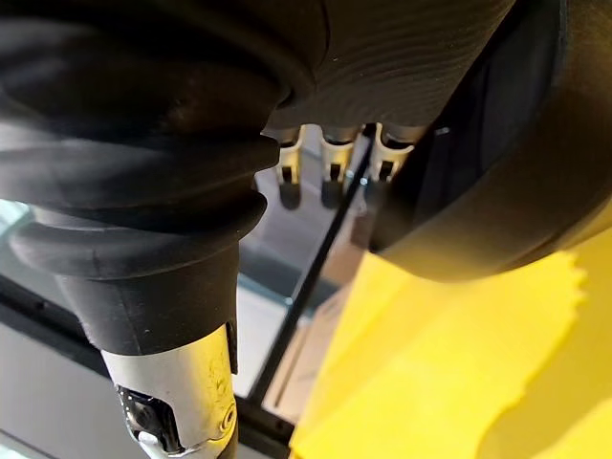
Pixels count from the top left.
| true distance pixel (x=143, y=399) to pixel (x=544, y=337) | 143 millimeters. |
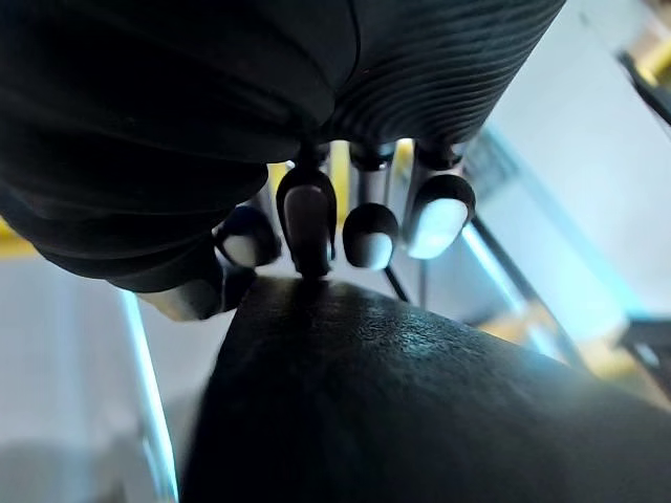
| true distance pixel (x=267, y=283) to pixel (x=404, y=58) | 75 millimeters. |
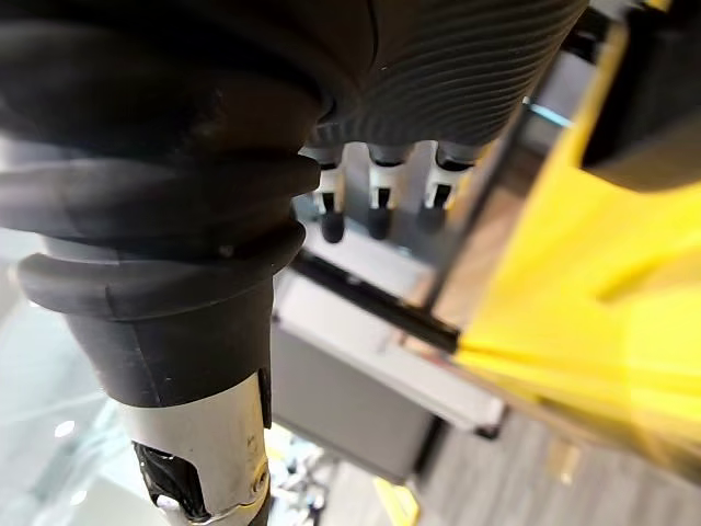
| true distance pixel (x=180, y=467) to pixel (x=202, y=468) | 5 millimeters. |
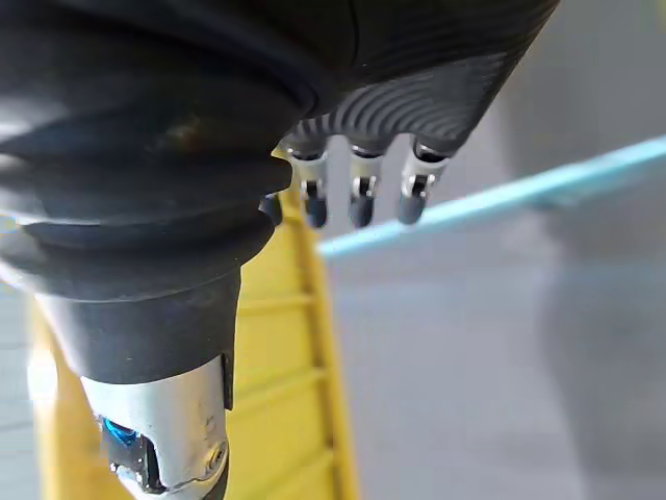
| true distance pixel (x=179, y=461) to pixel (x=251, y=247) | 56 millimeters. |
